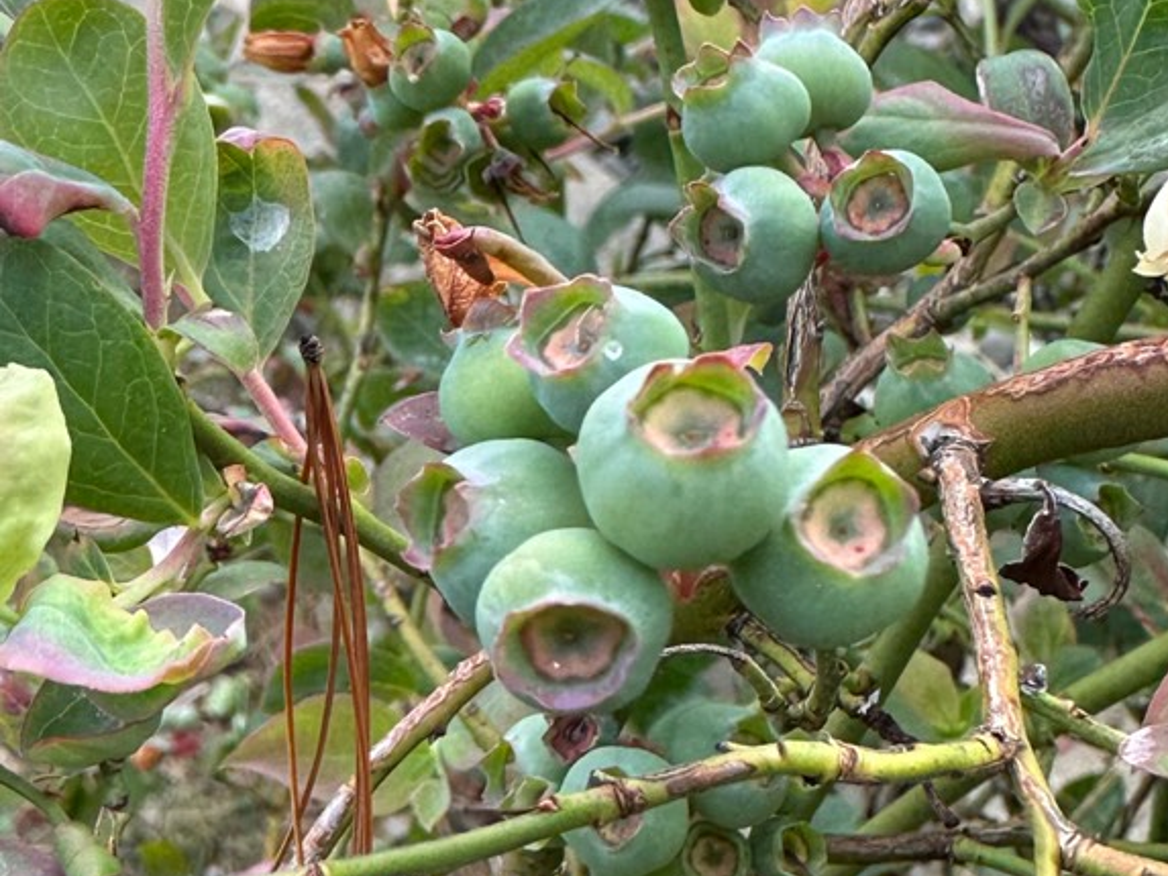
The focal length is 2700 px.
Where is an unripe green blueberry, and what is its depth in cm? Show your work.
Location: (683, 463)
Edge pixels: (608, 538), (759, 390)
Size in the image = √((759 - 608)² + (538 - 390)²) = 211 px
True size ≈ 1.0 cm
Distance = focal length · true size / size in the image = 2700 · 1.0 / 211 = 12.8 cm
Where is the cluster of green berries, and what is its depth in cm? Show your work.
Location: (614, 538)
Edge pixels: (559, 288), (749, 874)
Size in the image = √((749 - 559)² + (874 - 288)²) = 616 px
True size ≈ 3.1 cm
Distance = focal length · true size / size in the image = 2700 · 3.1 / 616 = 13.6 cm
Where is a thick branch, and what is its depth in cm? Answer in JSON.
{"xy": [1156, 396], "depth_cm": 16.0}
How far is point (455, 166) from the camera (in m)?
0.242
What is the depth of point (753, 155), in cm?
16.4
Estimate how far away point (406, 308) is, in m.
0.266
